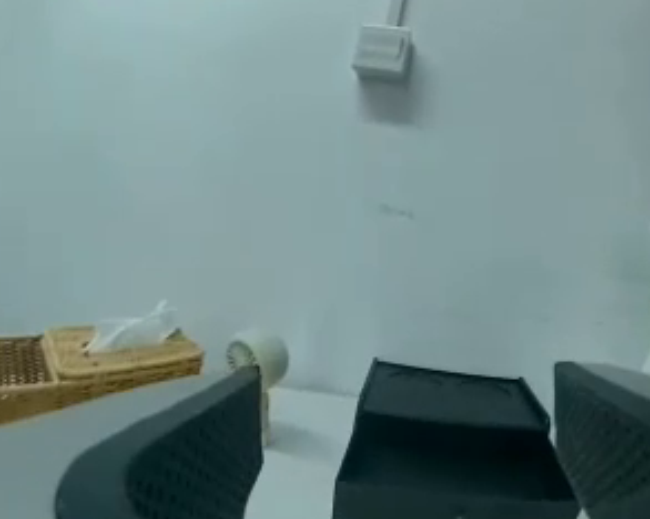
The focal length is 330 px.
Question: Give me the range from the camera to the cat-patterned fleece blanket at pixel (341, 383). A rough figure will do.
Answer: Not found.

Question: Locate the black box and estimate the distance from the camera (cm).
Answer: (451, 455), 38 cm

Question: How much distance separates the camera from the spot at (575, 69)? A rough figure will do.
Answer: Around 41 cm.

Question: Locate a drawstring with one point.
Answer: Drawstring not visible.

